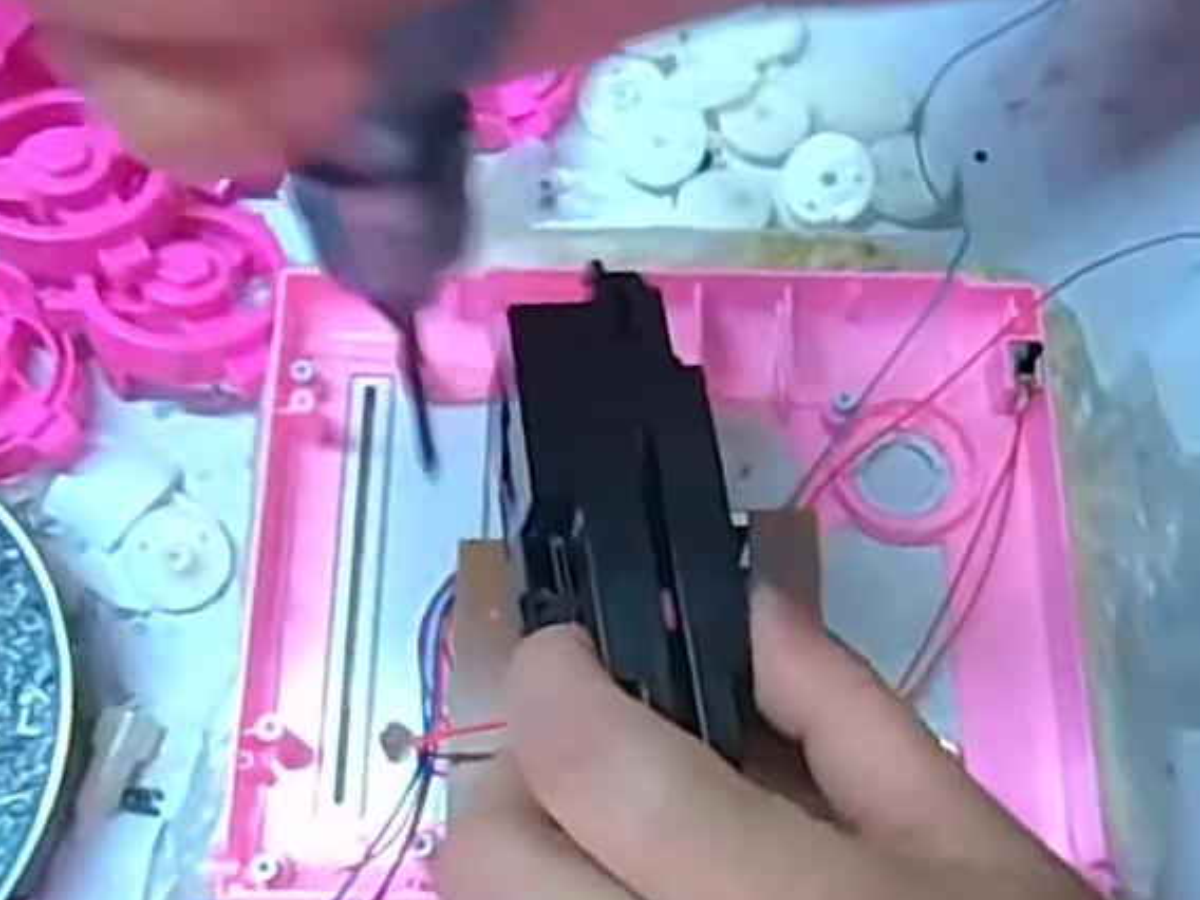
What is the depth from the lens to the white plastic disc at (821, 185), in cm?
33.6
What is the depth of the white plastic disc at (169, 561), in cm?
30.4
